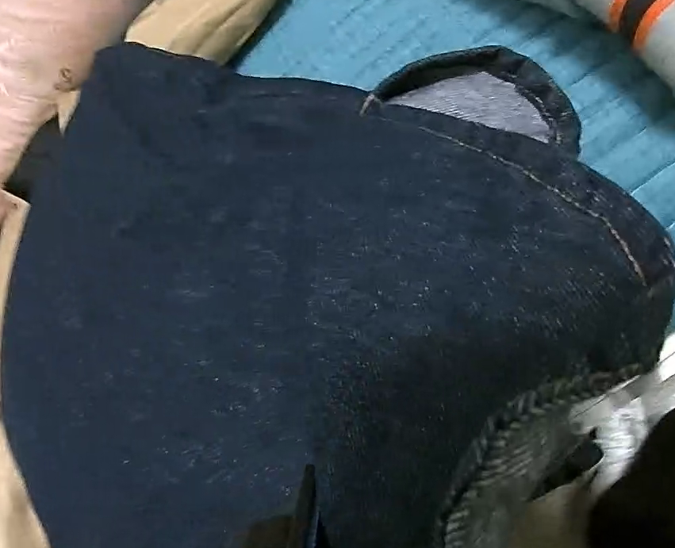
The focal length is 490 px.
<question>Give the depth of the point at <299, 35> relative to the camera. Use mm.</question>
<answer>323 millimetres</answer>
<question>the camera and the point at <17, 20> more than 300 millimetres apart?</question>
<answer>Yes</answer>
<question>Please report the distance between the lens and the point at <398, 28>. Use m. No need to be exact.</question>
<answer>0.27 metres</answer>
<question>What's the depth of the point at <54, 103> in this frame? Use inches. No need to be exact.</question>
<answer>21 inches</answer>
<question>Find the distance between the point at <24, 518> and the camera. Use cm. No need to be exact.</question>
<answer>38 centimetres</answer>
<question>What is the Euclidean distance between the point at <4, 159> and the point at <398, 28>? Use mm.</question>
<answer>562 millimetres</answer>
